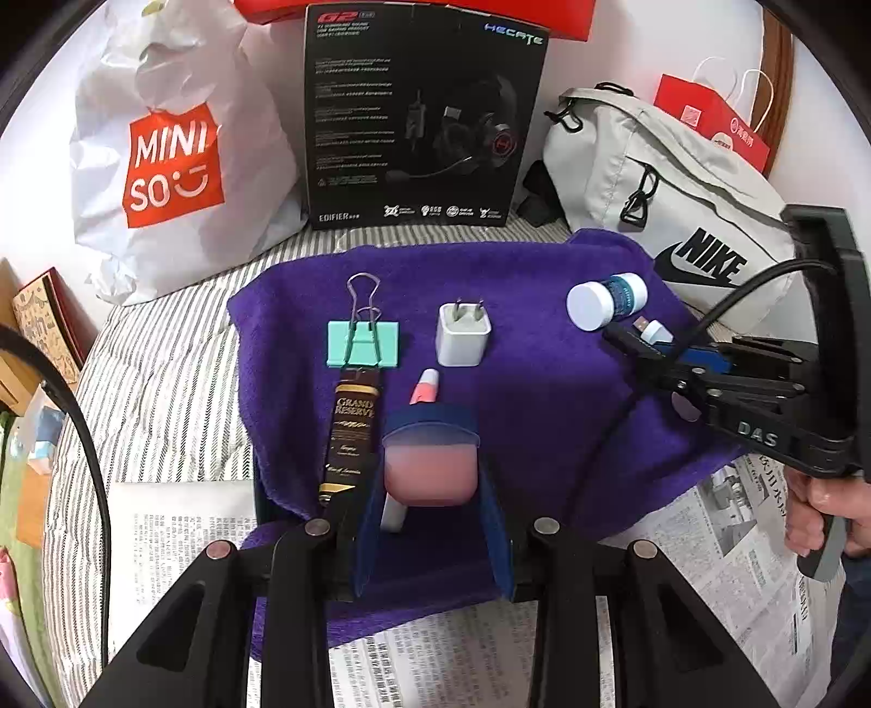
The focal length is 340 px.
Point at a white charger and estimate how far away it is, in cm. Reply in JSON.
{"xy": [464, 330], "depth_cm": 18.4}
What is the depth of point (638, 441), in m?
0.18
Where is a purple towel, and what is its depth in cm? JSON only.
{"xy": [549, 384], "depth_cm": 20.1}
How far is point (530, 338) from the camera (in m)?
0.22
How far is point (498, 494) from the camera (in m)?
0.09
